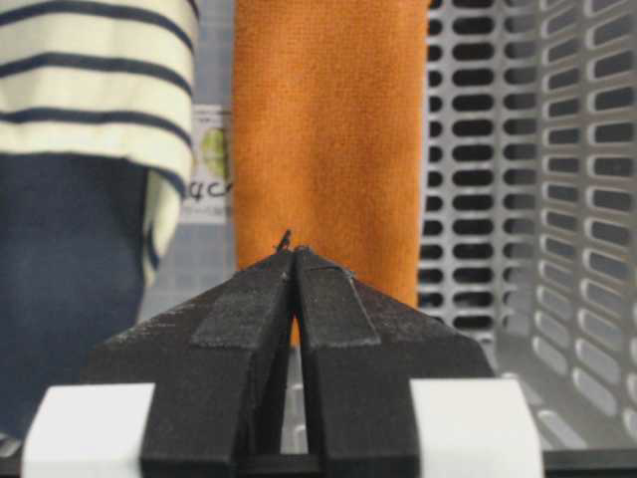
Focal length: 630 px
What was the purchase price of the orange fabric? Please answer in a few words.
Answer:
Cannot be determined from the photo.
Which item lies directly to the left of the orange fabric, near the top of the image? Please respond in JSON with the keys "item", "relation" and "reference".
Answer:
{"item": "striped cream and navy fabric", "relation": "left of", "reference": "orange fabric"}
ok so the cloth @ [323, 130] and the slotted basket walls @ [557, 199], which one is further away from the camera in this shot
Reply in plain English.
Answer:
The slotted basket walls, by depth.
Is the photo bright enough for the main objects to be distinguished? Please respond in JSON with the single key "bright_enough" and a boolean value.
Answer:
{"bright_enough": true}
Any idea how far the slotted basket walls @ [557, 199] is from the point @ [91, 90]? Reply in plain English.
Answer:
I'd say 228 millimetres.
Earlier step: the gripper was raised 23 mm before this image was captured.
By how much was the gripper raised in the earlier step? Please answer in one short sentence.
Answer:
The gripper was raised by 23 mm.
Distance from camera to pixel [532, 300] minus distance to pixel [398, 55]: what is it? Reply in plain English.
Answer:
It's 98 millimetres farther away.
